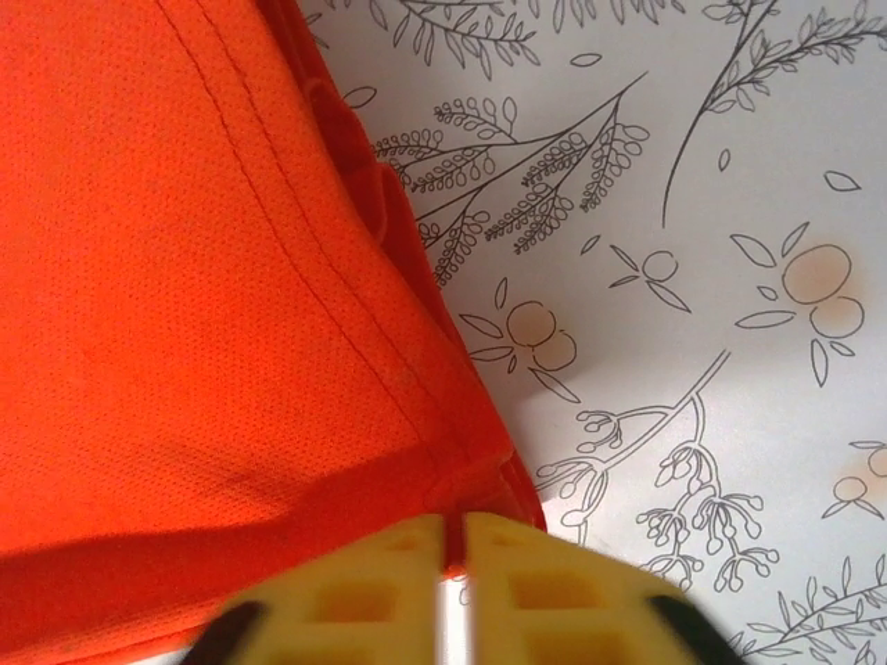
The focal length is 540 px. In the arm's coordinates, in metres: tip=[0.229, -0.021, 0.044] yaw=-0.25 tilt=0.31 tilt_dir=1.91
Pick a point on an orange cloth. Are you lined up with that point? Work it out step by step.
Orange cloth: pixel (241, 388)
Where the gripper would land: (465, 499)
Gap right in the image ≈ -0.051 m
Gap up in the image ≈ 0.019 m
Image right, in the arm's axes = (cos(yaw), sin(yaw)) = (cos(-0.25), sin(-0.25)) = (0.969, -0.247)
Image up, in the arm's axes = (-sin(yaw), cos(yaw)) = (0.247, 0.969)
Move = gap right × image right + gap up × image up = -0.051 × (0.969, -0.247) + 0.019 × (0.247, 0.969) = (-0.045, 0.031) m
Target = tip + move = (0.229, -0.021) + (-0.045, 0.031) = (0.184, 0.010) m
Length of the move = √((-0.045)² + 0.031²) = 0.055 m
Lined up (within 0.02 m)? 0.055 ≥ 0.02, so no
